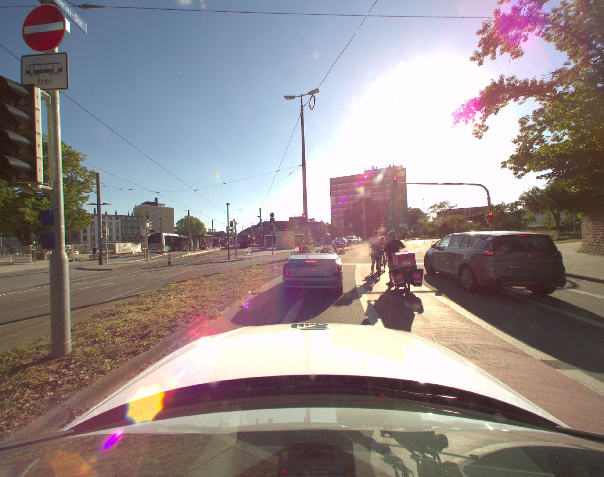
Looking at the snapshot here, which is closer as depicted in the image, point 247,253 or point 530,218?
point 247,253

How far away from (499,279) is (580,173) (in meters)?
13.4

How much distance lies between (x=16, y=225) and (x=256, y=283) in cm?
5221

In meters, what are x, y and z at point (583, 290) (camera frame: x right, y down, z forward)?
(7.62, 1.39, 6.01)

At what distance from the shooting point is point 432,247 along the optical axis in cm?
827

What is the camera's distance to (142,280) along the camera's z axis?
33.2 ft

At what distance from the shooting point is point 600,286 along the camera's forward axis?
6.36 m

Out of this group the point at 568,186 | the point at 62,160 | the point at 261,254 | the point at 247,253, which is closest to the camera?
the point at 62,160

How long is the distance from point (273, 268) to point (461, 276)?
282 inches

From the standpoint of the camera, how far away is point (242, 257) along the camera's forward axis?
21261 mm

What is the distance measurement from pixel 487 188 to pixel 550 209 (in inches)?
144

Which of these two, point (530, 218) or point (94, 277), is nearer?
point (94, 277)

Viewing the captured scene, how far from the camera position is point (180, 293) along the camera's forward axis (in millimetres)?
6255

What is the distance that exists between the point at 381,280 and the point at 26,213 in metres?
49.1

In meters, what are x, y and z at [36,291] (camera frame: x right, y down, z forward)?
(-9.76, 1.90, 8.54)

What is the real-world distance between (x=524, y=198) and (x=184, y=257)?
6098cm

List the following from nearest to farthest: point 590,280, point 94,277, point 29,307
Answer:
1. point 29,307
2. point 590,280
3. point 94,277

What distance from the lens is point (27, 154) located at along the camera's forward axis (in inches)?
102

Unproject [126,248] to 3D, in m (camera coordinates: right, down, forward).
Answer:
(-27.70, 1.49, 36.35)

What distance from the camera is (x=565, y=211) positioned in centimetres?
1396

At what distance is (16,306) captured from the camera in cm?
632

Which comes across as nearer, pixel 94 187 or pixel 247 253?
pixel 247 253

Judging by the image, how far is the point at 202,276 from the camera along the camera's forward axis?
9.38 m
